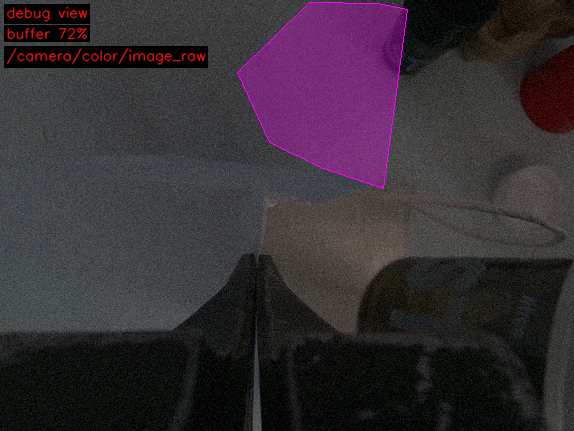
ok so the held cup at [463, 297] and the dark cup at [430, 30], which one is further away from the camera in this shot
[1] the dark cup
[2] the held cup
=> 1
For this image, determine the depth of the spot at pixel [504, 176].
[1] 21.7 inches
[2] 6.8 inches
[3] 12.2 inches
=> 1
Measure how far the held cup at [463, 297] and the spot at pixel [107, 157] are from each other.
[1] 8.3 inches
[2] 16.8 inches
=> 2
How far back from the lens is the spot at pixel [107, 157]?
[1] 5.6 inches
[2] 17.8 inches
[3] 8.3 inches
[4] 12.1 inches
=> 2
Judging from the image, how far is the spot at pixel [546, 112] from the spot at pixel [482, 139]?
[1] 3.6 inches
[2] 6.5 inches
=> 1
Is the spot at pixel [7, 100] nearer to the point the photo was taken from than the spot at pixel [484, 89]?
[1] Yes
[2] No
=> 1
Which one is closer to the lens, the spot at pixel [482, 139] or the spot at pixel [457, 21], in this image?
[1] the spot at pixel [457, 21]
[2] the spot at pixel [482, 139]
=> 1
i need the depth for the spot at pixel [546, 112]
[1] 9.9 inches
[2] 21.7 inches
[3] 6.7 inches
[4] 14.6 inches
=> 2
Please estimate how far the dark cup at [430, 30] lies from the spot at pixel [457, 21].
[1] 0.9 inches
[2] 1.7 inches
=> 2
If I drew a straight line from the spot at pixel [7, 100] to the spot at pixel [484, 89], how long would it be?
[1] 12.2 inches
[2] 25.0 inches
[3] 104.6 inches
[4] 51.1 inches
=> 2
